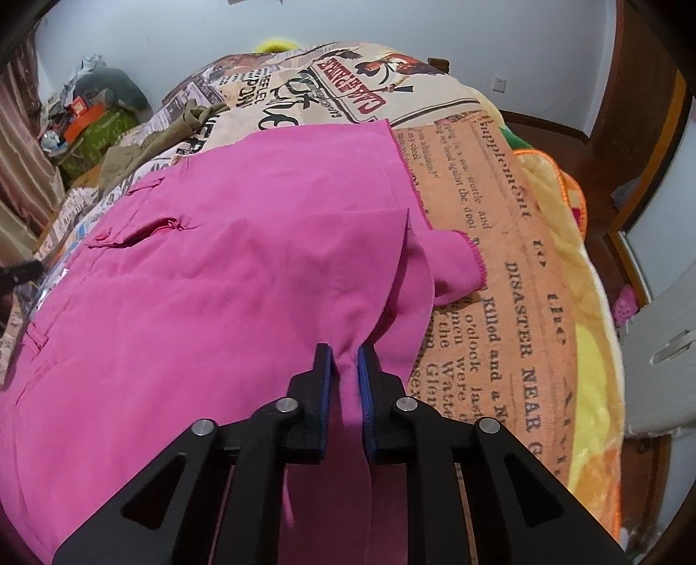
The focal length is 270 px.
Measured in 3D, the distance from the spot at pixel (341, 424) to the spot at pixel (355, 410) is 8 mm.
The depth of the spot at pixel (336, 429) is 93 mm.
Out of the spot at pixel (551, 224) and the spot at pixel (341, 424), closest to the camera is the spot at pixel (341, 424).
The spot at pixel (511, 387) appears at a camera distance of 119 mm.
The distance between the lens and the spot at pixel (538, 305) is 141 mm.
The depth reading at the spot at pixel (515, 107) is 1159 mm.
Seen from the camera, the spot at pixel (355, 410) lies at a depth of 95 mm.
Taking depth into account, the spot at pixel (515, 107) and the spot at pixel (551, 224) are 1784 mm apart.
